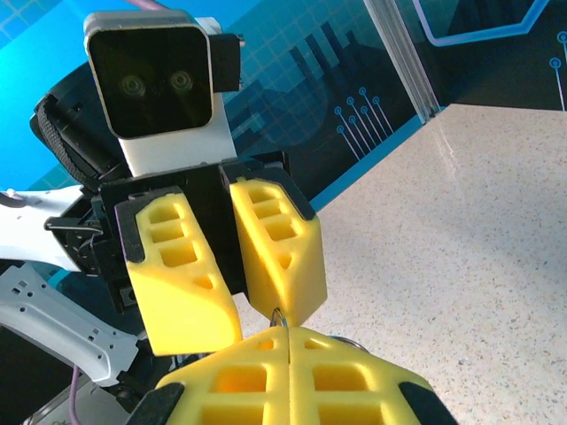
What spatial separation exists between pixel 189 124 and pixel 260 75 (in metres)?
0.632

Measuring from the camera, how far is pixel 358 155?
860mm

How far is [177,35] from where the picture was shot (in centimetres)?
13.1

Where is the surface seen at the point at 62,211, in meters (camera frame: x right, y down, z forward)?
(-0.188, -0.004, 0.291)

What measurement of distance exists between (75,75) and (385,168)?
652 mm

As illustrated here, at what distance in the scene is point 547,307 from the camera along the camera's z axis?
0.364m

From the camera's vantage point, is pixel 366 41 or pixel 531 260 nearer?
pixel 531 260

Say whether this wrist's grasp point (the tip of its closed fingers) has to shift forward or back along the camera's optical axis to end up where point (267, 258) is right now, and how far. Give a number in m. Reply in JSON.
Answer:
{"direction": "forward", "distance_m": 0.018}

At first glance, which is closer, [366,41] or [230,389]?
[230,389]

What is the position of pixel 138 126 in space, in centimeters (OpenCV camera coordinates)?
(-6.1, -3.7, 14.3)

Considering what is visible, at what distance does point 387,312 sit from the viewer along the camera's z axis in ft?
1.564

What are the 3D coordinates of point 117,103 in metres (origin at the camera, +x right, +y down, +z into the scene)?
(-0.065, -0.044, 0.134)

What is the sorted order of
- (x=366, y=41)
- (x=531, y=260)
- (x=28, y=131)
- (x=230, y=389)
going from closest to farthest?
(x=230, y=389) → (x=531, y=260) → (x=28, y=131) → (x=366, y=41)

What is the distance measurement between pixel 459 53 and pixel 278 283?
75.0 cm

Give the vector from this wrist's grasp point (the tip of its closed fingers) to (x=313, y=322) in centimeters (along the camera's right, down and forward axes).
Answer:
(4.3, 13.3, 45.0)

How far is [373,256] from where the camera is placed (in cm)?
57.4

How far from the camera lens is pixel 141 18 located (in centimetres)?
12.7

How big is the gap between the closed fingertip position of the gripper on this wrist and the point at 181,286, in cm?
3.5

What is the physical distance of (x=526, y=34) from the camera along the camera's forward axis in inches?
21.13

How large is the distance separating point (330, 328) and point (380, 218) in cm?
23.0

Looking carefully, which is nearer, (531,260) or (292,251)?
(292,251)

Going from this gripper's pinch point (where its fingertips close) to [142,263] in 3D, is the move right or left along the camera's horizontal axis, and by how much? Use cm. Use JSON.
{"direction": "left", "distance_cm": 4.4}

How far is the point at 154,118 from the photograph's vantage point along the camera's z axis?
14.4cm

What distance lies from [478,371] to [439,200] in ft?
0.975

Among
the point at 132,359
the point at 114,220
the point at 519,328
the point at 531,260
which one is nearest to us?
the point at 114,220

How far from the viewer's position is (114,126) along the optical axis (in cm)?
13.9

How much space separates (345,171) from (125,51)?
768 mm
